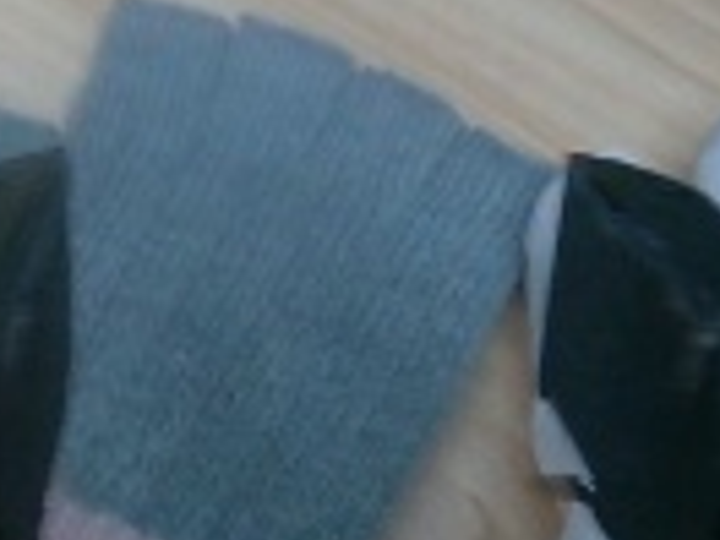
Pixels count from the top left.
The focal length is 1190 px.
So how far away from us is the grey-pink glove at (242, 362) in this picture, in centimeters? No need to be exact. 19
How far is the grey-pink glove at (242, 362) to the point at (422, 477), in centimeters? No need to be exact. 3
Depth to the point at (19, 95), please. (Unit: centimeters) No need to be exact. 22
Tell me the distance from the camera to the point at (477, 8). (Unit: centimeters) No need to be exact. 25
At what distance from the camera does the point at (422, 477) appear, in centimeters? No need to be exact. 20
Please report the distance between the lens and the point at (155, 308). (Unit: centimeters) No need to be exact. 19
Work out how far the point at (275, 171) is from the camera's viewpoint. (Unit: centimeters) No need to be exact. 21
